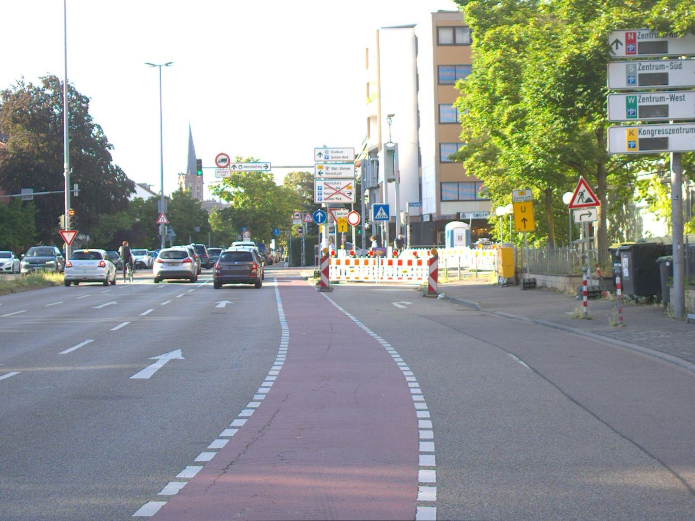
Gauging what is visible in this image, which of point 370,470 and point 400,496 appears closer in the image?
point 400,496

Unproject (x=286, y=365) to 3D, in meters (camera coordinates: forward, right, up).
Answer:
(18.52, -0.76, -1.30)

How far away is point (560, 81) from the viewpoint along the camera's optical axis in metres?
27.4

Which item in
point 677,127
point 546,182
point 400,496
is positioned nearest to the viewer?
point 400,496

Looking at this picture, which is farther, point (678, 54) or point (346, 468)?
point (678, 54)

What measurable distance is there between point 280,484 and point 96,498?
1240 mm

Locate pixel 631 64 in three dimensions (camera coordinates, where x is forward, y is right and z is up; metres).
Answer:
(26.55, 5.07, 3.47)

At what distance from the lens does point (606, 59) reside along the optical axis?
26.4 metres

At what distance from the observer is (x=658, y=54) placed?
26476 millimetres

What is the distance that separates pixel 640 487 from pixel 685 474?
0.72 metres

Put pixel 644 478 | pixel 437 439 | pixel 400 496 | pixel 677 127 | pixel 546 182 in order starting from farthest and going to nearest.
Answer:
pixel 546 182 > pixel 677 127 > pixel 437 439 > pixel 644 478 > pixel 400 496

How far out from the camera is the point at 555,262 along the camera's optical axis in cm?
4515

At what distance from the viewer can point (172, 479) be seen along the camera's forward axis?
31.8ft

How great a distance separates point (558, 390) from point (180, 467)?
6.28 meters

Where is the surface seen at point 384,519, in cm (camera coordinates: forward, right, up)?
(833, 20, -144)

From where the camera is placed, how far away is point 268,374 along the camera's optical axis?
17205mm

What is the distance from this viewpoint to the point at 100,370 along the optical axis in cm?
1790

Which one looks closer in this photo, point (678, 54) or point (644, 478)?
point (644, 478)

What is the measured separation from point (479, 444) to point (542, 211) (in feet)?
109

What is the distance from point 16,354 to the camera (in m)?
20.7

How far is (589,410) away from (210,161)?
188ft

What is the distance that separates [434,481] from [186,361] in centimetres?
996

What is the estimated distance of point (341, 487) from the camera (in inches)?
370
